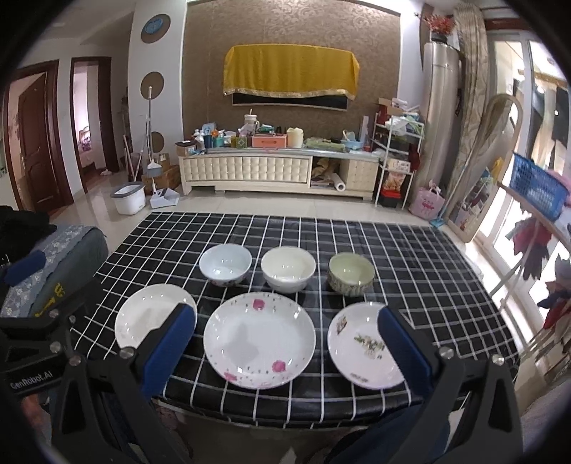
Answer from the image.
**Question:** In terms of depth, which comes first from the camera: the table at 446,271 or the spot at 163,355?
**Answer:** The spot at 163,355.

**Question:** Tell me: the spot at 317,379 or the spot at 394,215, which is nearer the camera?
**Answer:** The spot at 317,379.

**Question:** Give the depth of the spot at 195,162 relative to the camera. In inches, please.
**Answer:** About 66.1 inches.

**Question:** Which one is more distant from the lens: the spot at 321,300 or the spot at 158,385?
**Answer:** The spot at 321,300.

